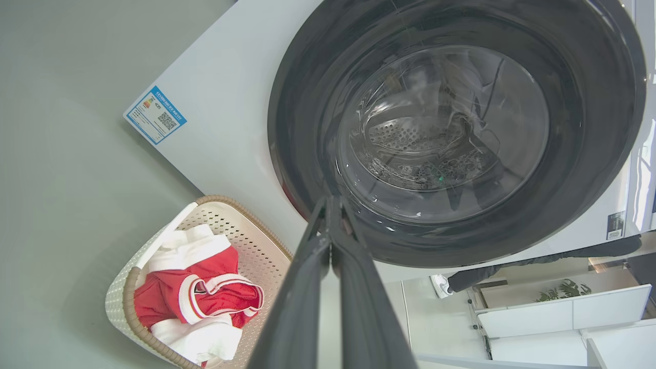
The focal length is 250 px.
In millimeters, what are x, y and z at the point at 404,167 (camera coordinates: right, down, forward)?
(138, -51, 456)

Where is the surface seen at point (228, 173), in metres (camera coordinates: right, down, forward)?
(-0.193, -0.043, 0.486)

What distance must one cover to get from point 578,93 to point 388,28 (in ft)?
0.782

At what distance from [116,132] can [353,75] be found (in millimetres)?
462

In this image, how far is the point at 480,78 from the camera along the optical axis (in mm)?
332

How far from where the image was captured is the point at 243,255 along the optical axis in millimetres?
536

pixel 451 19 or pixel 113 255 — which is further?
pixel 113 255

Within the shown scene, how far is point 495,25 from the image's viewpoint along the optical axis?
269 millimetres

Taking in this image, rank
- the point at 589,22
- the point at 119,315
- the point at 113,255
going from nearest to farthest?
the point at 589,22 → the point at 119,315 → the point at 113,255

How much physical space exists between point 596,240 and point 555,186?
0.180 metres

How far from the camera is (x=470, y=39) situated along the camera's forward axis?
0.289m

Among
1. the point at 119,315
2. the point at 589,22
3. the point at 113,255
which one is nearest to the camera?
the point at 589,22

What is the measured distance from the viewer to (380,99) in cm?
37.4

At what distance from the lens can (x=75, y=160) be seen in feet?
1.308

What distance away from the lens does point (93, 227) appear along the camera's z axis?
1.287ft

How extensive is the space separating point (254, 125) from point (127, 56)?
38.8 cm

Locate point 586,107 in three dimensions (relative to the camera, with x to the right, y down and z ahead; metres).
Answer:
(0.311, -0.106, 0.286)

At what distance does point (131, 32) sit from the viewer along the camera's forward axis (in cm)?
54.5

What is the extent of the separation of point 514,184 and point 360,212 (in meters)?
0.254

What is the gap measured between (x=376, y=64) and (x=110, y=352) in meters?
0.567

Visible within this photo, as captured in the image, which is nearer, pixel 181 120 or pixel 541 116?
pixel 541 116

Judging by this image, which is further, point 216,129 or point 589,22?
point 216,129

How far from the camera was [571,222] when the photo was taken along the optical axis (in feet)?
1.231
